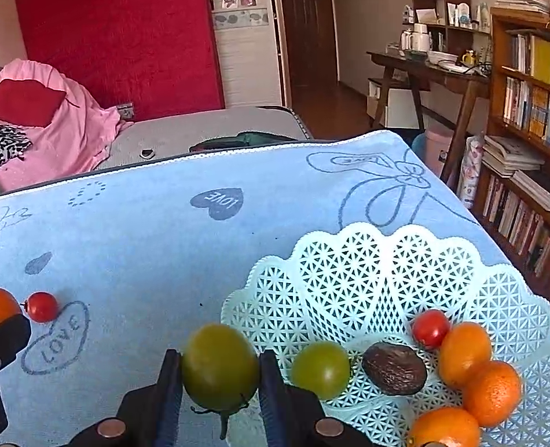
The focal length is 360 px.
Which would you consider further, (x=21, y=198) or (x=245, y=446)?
(x=21, y=198)

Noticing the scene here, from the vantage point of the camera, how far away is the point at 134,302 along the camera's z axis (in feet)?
0.918

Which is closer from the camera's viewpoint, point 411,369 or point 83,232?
point 411,369

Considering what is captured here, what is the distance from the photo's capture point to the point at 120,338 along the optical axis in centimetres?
24.7

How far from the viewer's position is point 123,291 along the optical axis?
0.954 feet

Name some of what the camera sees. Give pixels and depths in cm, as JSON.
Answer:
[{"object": "red cherry tomato", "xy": [431, 328], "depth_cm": 21.5}, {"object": "dark wrinkled fruit", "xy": [393, 368], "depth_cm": 18.2}, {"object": "green tomato", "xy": [220, 365], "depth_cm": 10.4}, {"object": "white lattice basket", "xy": [395, 264], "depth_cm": 25.5}]

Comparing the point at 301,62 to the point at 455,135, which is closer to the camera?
the point at 455,135

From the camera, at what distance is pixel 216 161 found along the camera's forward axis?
0.522 metres

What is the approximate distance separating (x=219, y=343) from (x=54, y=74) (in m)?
2.325

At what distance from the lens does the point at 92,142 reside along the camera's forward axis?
1701 millimetres

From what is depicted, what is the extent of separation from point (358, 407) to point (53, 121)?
1.809m

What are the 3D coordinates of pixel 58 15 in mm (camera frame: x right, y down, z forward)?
(-1841, -2020, 2417)

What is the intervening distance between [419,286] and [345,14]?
5083mm

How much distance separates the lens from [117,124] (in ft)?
6.704

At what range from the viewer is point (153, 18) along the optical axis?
8.402 feet

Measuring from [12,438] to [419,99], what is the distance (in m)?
3.060

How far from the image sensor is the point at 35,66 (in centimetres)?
171.9

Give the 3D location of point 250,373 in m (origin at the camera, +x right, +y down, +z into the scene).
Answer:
(-0.007, 0.048, 0.107)
